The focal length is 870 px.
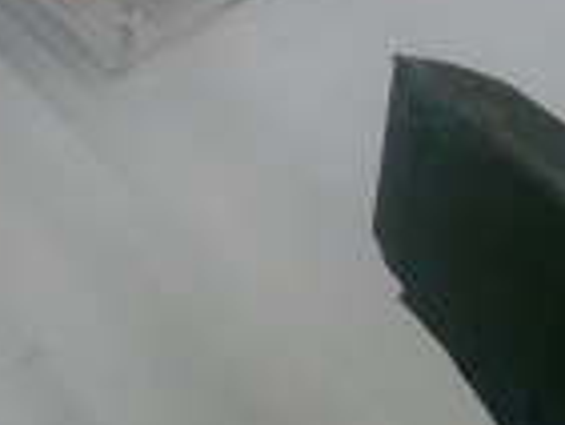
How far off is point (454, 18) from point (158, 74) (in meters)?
0.09

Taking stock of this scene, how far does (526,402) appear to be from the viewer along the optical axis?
0.09m

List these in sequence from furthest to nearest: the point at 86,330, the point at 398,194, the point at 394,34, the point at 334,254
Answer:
the point at 394,34, the point at 334,254, the point at 86,330, the point at 398,194

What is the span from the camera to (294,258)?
0.700 ft

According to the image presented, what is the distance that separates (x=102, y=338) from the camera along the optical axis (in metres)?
0.19

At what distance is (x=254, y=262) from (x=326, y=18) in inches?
3.55

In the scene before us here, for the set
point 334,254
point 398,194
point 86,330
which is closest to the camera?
point 398,194

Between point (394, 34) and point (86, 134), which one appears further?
point (394, 34)

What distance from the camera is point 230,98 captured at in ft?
0.79

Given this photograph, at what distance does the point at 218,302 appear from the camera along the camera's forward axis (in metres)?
0.20

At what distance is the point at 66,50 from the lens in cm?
24.5

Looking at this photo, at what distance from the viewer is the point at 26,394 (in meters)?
0.18

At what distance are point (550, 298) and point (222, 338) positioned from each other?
12.2cm

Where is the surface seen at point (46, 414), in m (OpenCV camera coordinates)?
(-0.050, 0.043, 0.181)

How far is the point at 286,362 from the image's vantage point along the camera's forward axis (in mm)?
197

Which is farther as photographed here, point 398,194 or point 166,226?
point 166,226

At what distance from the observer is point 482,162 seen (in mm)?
90

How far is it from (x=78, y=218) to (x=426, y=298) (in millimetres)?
128

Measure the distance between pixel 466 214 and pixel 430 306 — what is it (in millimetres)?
12

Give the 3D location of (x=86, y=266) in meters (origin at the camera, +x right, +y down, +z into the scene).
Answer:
(-0.046, 0.013, 0.203)

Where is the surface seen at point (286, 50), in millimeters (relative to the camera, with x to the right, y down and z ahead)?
(0, -47, 255)
